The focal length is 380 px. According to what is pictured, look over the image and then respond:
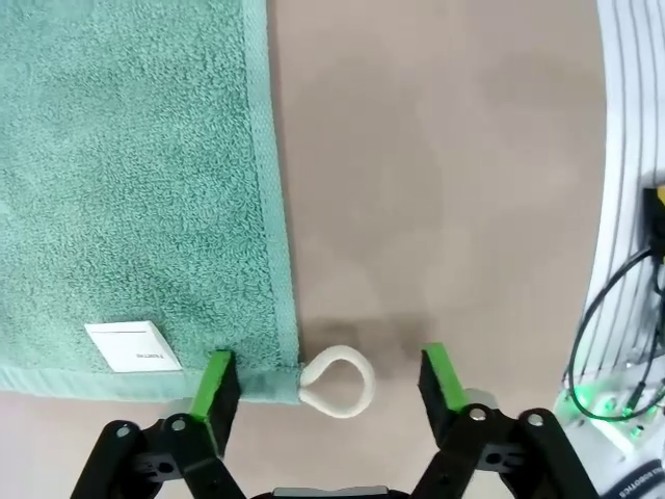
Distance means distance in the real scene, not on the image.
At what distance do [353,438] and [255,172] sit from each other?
0.125 meters

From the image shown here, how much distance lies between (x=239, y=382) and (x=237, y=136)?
3.70 inches

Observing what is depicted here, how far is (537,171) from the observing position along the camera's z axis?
12.9cm

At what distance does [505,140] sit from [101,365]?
0.190 meters

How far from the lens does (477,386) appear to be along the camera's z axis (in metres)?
0.160

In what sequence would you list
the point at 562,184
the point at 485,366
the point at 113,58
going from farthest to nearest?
the point at 485,366, the point at 562,184, the point at 113,58

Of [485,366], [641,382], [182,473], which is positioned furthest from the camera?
[641,382]

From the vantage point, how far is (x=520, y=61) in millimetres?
115

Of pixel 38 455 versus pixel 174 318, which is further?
pixel 38 455

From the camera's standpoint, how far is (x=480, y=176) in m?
0.129

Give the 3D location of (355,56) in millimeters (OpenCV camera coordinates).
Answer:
(9, -67, 112)

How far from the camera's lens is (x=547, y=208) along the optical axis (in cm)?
13.5

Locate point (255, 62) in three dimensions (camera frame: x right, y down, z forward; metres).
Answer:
(-0.024, -0.064, 0.110)

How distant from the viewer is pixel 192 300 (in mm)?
135

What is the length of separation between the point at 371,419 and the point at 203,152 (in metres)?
0.131

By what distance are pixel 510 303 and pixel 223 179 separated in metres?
0.124

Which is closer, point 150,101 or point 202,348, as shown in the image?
point 150,101

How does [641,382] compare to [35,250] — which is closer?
[35,250]

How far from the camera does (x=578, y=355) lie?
1.086ft

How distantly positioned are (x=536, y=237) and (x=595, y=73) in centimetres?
7.8

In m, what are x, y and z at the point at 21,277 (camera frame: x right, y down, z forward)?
(-0.134, 0.008, 0.125)

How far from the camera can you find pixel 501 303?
146 mm

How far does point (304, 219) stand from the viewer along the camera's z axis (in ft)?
0.422
